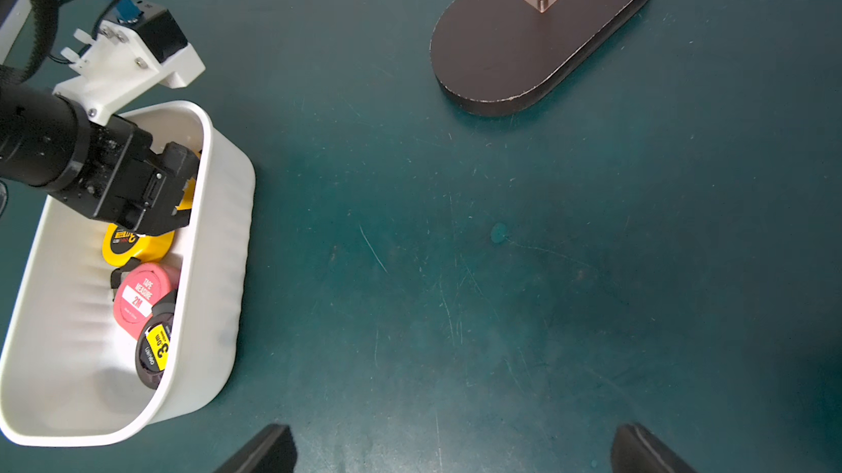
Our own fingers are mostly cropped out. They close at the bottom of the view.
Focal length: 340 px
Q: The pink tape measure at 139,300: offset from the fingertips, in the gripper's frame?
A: left by 26.7 cm, down by 7.9 cm, forward by 18.5 cm
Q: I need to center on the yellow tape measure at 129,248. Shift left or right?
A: left
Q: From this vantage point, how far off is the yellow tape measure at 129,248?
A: roughly 31.4 cm
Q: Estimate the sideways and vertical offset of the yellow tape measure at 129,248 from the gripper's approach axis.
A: left by 29.1 cm, down by 4.8 cm
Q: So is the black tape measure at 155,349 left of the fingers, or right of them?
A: left
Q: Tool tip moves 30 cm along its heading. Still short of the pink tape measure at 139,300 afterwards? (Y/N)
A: N
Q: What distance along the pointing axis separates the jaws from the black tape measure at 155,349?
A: roughly 14.2 cm
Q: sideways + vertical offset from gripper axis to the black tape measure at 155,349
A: left by 22.6 cm, down by 9.3 cm
